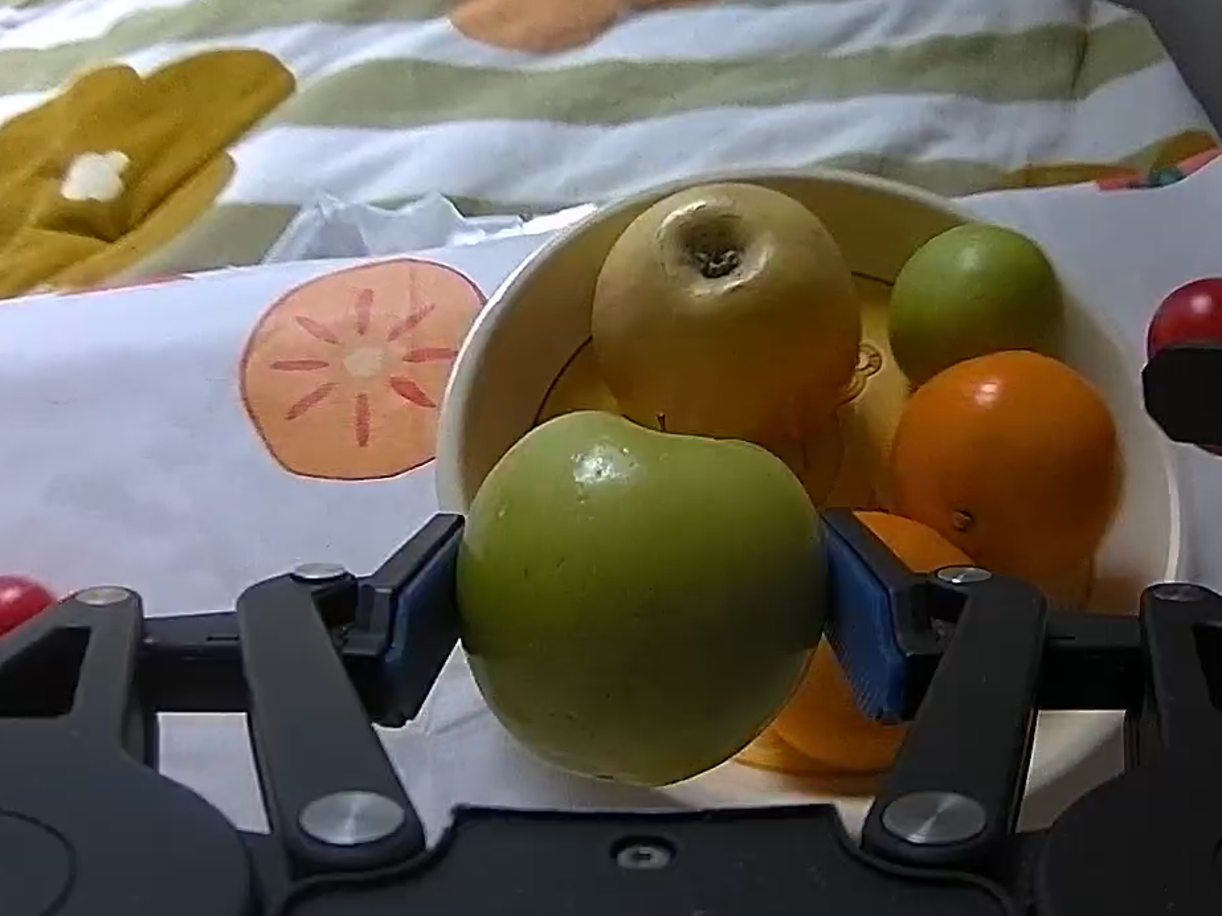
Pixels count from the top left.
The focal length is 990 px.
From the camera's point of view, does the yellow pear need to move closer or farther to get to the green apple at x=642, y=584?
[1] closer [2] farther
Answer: 1
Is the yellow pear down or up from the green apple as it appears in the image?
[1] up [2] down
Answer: 1
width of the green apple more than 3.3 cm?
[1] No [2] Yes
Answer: 2
